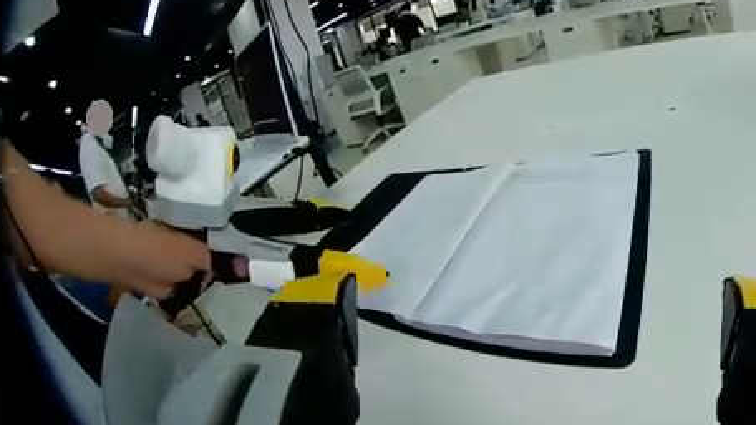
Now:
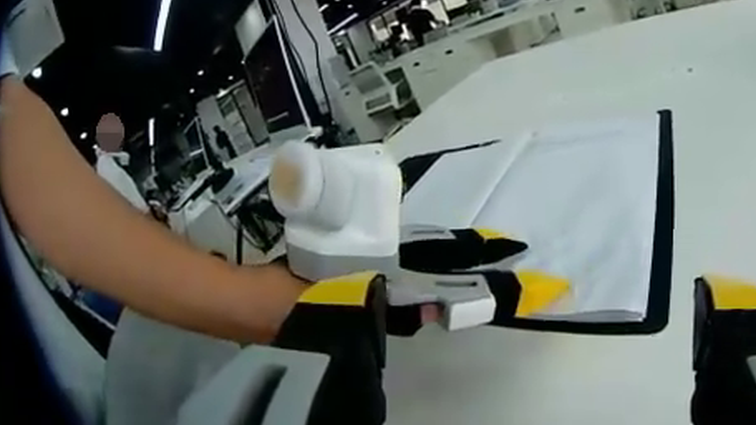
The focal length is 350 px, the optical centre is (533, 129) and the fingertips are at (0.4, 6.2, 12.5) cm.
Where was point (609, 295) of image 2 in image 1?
[581, 329]
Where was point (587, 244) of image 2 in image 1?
[563, 278]
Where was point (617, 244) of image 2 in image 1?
[591, 279]
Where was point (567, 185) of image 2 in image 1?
[547, 219]
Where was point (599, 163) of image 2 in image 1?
[578, 199]
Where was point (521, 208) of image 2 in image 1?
[502, 238]
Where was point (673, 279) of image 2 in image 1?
[643, 315]
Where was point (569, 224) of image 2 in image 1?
[547, 257]
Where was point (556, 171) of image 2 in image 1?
[536, 205]
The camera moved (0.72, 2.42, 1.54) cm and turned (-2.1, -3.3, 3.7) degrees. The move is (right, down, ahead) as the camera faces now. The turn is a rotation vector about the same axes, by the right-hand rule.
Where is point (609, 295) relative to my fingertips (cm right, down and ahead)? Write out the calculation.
Same point in image 1: (581, 329)
Lens distortion: too large to triangulate
Depth ~ 21.4 cm
Right of the camera ~ 5.1 cm
Down from the camera ~ 11.2 cm
From the fingertips = (right, down, depth) - fingertips = (5.1, 11.2, 21.4) - (0.4, 6.2, 12.5) = (4.7, 5.0, 8.9) cm
Would closing now pinch that exact spot? no
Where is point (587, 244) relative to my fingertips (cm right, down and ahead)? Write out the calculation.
Same point in image 1: (563, 278)
Lens distortion: too large to triangulate
Depth ~ 26.7 cm
Right of the camera ~ 4.3 cm
Down from the camera ~ 9.2 cm
From the fingertips = (right, down, depth) - fingertips = (4.3, 9.2, 26.7) - (0.4, 6.2, 12.5) = (3.9, 3.0, 14.2) cm
Would closing now pinch that exact spot? no
